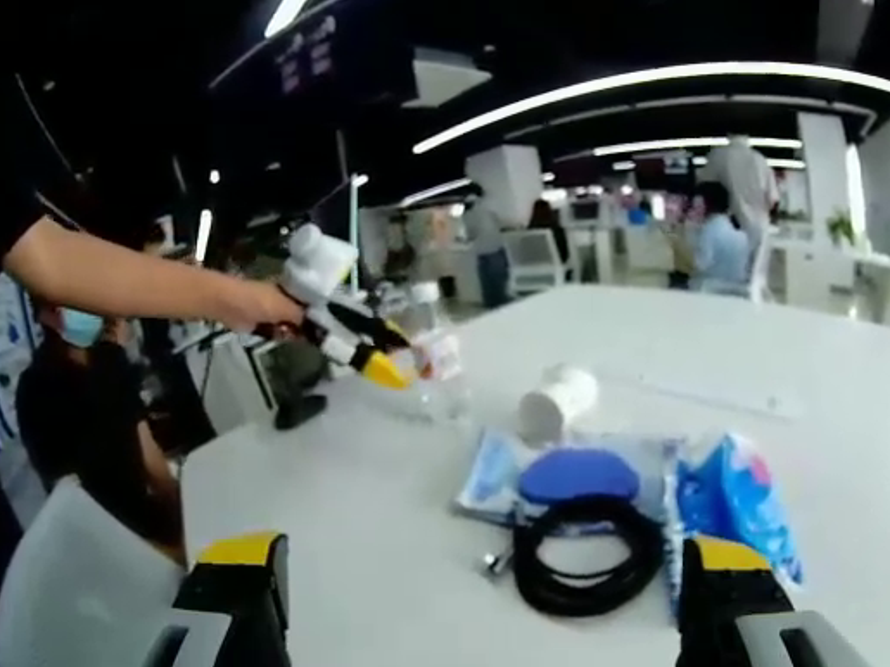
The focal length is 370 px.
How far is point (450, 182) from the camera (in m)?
5.124
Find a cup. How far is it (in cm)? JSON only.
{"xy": [567, 394], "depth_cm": 35.8}
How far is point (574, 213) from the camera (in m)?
3.381
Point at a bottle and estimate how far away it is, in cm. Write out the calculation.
Position in the image: (436, 351)
Edge pixels: (420, 282), (448, 419)
Apparent span = √((448 - 420)² + (419 - 282)²) = 140 px
Real span ≈ 17.7 cm
Depth = focal length · real span / apparent span = 370 · 17.7 / 140 = 46.8 cm
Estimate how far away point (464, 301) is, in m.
4.629
